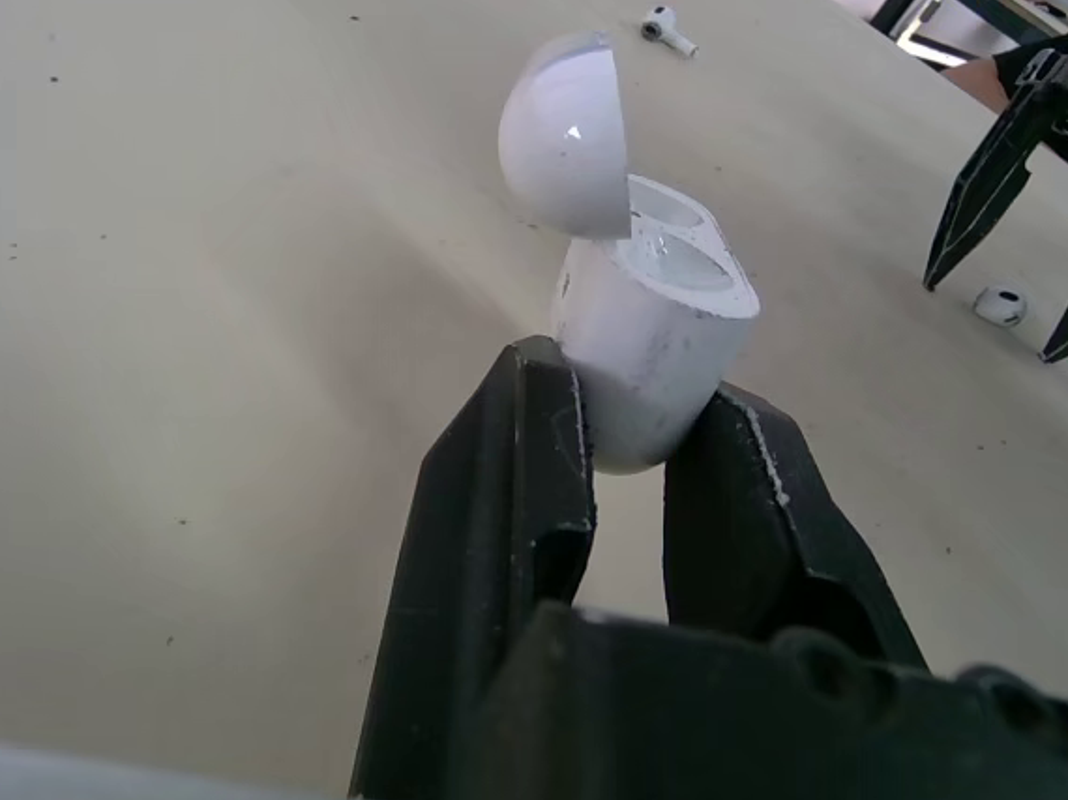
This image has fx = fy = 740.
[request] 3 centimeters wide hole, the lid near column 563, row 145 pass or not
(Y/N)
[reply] Y.
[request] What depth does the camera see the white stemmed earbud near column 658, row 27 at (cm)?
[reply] 33.1 centimeters.
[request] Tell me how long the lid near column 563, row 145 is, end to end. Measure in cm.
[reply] 1.9 centimeters.
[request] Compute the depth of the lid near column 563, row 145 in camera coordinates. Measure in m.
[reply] 0.070 meters.
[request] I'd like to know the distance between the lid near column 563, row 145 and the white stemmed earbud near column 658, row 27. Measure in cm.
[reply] 29.6 centimeters.
